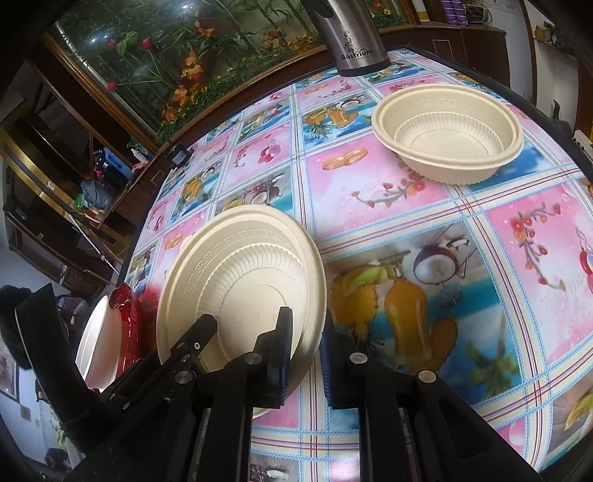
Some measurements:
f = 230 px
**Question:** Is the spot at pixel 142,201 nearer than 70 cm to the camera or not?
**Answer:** no

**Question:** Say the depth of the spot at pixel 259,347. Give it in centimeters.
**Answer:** I'd estimate 8.8 cm.

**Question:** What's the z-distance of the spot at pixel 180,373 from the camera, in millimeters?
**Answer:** 66 mm from the camera.

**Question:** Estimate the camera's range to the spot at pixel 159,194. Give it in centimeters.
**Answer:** Close to 52.9 cm.

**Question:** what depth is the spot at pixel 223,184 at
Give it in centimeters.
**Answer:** The depth is 33.7 cm.

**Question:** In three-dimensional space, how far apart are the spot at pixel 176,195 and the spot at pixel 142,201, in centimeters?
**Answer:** I get 126.8 cm.

